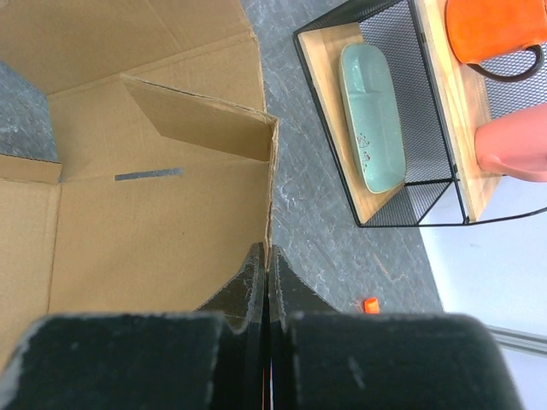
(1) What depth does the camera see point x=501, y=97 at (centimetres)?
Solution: 45.7
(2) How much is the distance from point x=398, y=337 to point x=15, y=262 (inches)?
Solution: 10.7
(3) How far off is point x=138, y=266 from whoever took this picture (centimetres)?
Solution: 19.5
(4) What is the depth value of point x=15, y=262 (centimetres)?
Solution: 22.6
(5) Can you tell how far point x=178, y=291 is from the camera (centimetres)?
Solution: 18.0
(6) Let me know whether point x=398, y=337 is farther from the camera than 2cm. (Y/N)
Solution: Y
